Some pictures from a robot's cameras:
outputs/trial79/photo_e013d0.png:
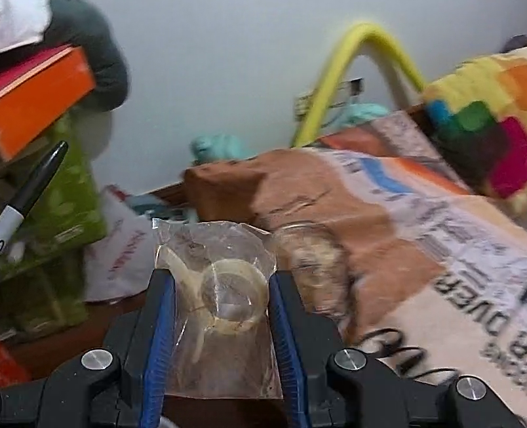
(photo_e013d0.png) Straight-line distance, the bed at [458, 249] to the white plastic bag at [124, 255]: 0.842m.
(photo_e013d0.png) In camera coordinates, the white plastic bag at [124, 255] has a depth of 1.058m.
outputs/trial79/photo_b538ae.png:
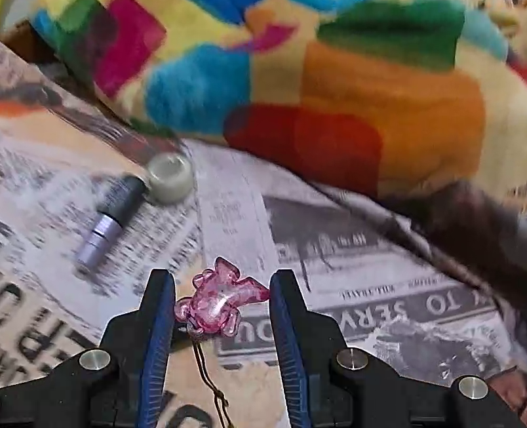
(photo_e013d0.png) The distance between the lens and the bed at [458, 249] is 0.545m.
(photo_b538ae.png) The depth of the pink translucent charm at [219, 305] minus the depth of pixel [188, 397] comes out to -0.107m.
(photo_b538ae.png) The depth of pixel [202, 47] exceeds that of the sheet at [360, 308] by 0.237m.
